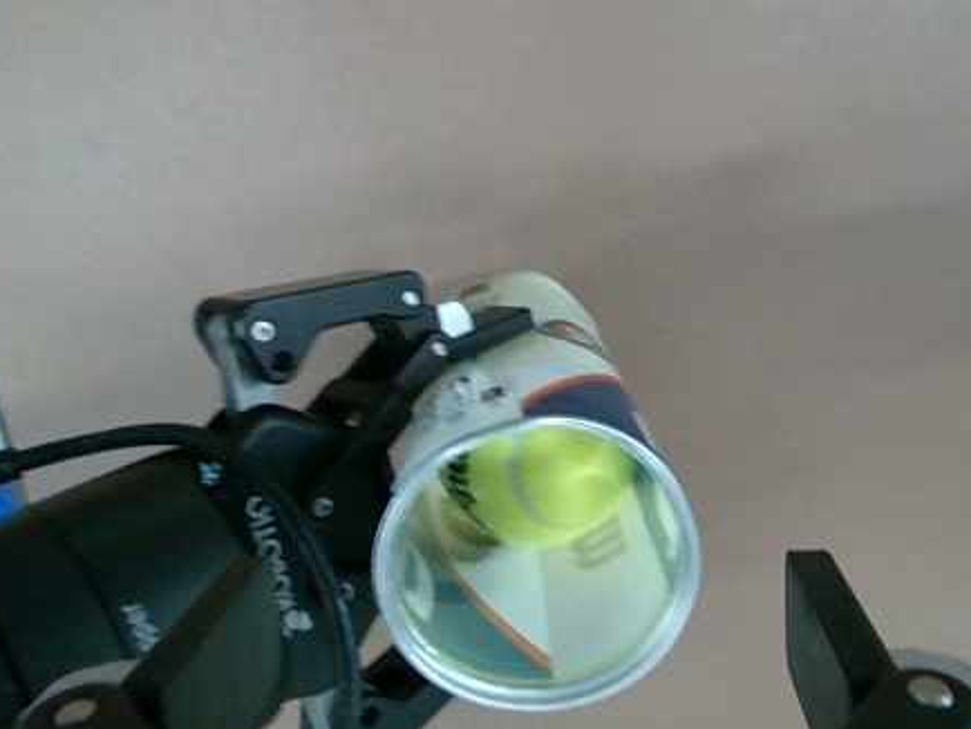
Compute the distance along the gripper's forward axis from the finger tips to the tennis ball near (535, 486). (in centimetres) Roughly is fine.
6

